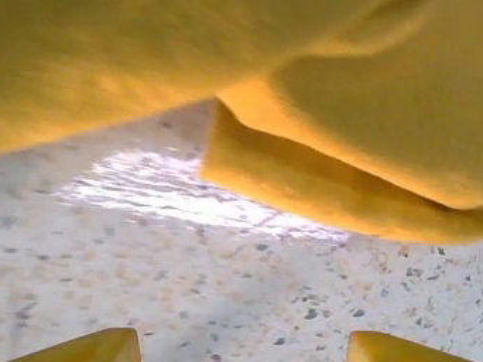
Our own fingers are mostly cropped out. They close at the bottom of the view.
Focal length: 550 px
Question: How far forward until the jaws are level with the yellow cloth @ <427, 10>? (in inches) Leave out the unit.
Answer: 2.0

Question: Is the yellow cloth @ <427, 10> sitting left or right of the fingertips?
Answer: right

